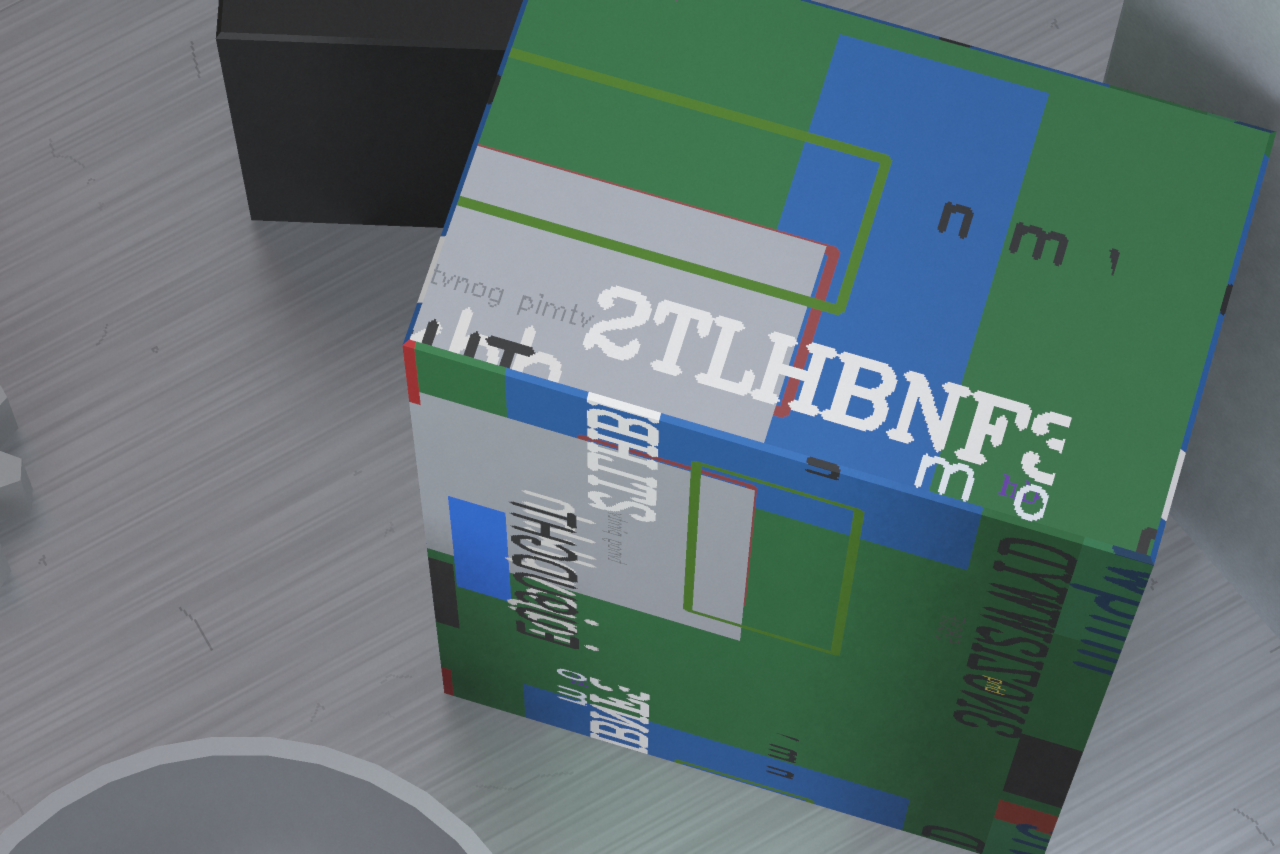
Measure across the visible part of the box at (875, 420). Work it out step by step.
Real span: about 10.2 cm
Edges: (421, 292), (1170, 504)
Span in the image = sqrt((1170 - 421)^2 + (504 - 292)^2) = 778 px
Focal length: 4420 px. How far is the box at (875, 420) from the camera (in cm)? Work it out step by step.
Distance from the camera = focal length * real span / span in the image = 4420 * 10.2 / 778 = 57.9 cm
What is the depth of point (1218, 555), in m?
0.736
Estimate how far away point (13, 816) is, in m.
0.725
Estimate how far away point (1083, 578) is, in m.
0.583
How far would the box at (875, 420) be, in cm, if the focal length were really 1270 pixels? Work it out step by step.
Distance from the camera = focal length * real span / span in the image = 1270 * 10.2 / 778 = 16.7 cm
